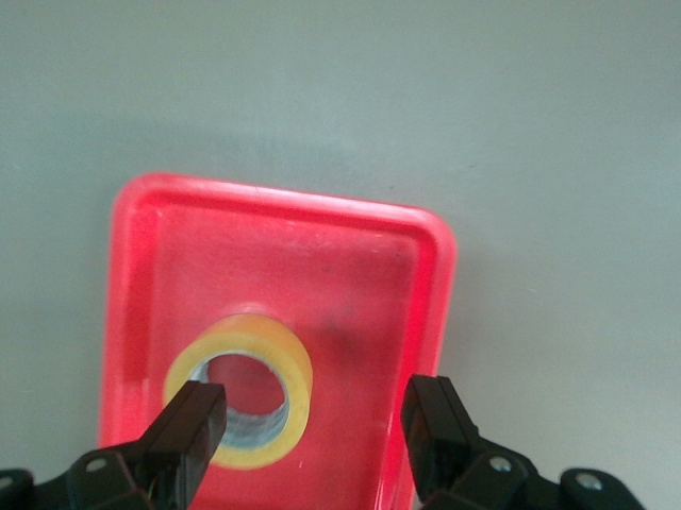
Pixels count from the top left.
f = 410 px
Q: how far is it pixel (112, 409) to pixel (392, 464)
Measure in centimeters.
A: ~24.0 cm
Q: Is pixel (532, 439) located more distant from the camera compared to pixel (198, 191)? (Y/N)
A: Y
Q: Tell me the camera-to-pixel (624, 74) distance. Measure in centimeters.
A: ~32.7 cm
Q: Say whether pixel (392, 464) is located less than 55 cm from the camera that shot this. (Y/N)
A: Y
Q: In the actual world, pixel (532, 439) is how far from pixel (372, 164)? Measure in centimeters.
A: ~28.4 cm
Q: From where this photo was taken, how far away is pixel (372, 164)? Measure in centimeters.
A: ~33.5 cm
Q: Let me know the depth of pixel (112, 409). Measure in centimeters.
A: ~33.2 cm
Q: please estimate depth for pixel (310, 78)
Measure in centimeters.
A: ~32.5 cm
